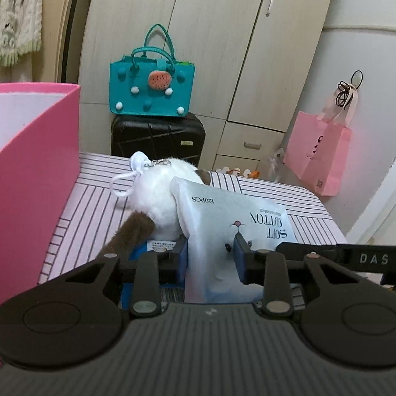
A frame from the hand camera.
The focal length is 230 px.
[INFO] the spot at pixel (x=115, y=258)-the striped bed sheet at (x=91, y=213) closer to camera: The spot at pixel (x=115, y=258).
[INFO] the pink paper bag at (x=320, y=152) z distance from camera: 0.762 m.
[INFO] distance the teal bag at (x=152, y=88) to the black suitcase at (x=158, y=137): 0.178 m.
